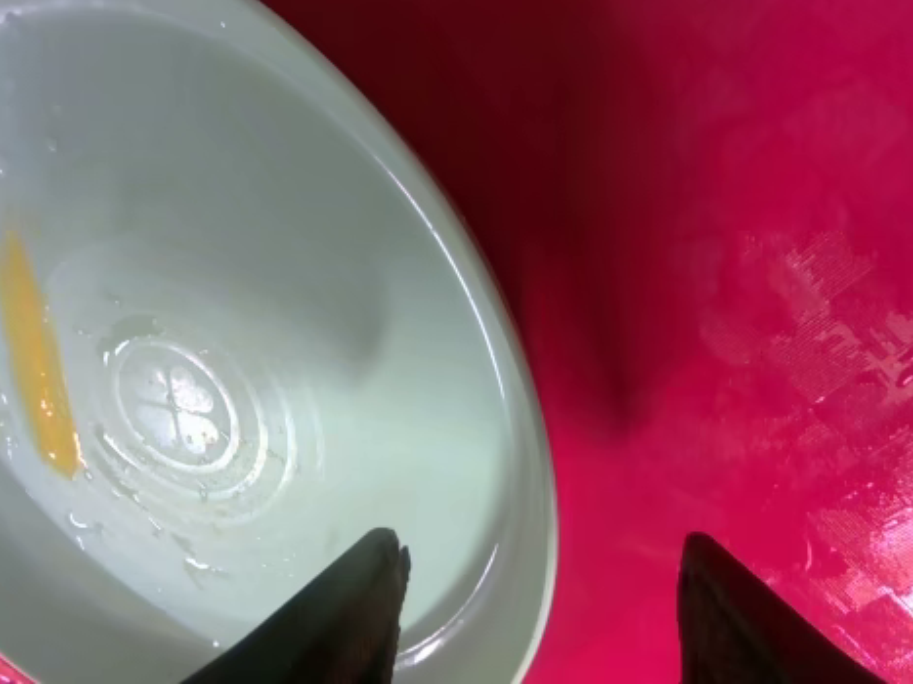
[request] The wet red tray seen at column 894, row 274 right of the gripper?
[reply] yes
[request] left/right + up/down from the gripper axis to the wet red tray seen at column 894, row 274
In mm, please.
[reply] right: 54, then up: 39
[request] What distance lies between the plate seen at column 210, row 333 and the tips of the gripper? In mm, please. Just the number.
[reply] 75
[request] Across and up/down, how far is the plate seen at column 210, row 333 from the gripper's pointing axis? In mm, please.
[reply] left: 62, then up: 20
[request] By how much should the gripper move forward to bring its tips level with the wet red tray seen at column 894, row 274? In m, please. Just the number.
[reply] 0.018
